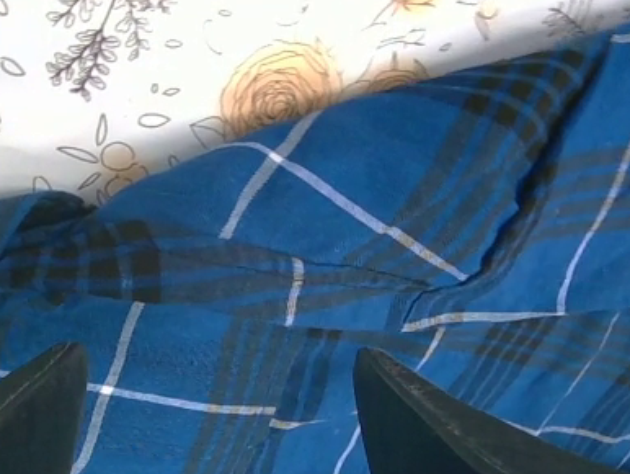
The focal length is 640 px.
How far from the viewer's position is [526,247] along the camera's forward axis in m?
0.23

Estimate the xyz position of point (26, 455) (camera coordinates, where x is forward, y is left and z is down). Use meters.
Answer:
(0.100, 0.048, 0.037)

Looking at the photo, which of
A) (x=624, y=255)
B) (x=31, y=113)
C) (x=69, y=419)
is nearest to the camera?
(x=69, y=419)

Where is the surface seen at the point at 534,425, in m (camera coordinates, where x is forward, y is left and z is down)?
(0.353, -0.116, 0.101)

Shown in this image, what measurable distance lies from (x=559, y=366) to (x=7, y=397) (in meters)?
0.30

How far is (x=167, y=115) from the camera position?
7.07 inches

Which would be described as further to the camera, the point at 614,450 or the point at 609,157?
the point at 614,450

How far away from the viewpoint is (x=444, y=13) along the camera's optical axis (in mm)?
211

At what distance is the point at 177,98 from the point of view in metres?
0.18

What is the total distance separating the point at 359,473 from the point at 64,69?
8.62 inches

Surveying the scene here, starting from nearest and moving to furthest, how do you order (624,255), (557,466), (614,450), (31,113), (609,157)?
(557,466)
(31,113)
(609,157)
(624,255)
(614,450)

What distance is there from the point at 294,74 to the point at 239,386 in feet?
0.34

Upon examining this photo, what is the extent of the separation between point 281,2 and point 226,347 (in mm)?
106

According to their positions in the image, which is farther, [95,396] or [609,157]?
[609,157]

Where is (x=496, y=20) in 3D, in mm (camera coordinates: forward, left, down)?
(222, -58, -69)

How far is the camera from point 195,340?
7.86 inches

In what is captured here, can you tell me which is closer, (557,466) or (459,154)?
(557,466)

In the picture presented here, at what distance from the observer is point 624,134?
23.0 centimetres

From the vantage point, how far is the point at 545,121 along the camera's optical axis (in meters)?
0.21

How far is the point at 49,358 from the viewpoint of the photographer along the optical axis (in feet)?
0.41

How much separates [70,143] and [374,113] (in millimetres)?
87

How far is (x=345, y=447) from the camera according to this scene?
0.908ft

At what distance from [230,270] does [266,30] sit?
68 mm
